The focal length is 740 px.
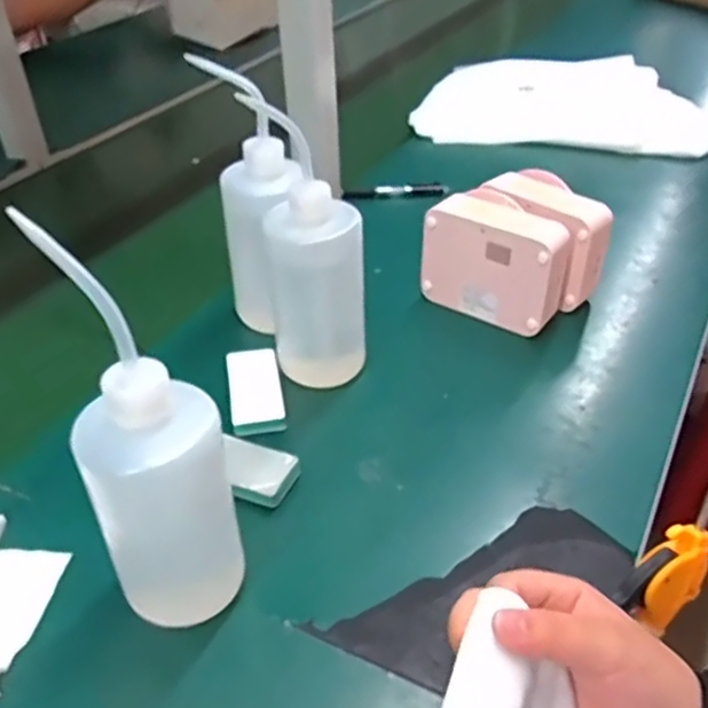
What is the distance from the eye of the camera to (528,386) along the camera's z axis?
62.1 centimetres

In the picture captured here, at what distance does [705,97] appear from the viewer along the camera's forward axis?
2.18 metres

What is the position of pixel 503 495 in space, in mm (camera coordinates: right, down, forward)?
(109, 103, 531)

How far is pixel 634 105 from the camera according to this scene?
1128mm

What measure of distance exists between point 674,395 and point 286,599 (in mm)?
368

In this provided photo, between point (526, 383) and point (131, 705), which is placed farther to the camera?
point (526, 383)

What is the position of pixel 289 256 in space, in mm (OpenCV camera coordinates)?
(-48, -73, 563)

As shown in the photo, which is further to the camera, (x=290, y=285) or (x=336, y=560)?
(x=290, y=285)

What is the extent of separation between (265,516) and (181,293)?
315mm

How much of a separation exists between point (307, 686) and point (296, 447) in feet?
0.63

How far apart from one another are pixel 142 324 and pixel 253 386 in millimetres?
209

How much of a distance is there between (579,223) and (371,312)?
20.6 cm

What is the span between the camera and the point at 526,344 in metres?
0.67

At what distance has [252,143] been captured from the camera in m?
0.61

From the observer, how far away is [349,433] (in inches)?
23.07

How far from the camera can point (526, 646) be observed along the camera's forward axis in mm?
330

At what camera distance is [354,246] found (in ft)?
1.89

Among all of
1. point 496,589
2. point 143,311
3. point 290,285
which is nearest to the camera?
point 496,589

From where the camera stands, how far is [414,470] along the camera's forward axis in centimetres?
55.4

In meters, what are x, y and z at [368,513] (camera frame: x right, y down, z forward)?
(0.010, 0.115, 0.524)

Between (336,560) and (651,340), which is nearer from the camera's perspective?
(336,560)

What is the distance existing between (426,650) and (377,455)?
0.17 metres

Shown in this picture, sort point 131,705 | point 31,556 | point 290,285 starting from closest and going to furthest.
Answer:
point 131,705 < point 31,556 < point 290,285
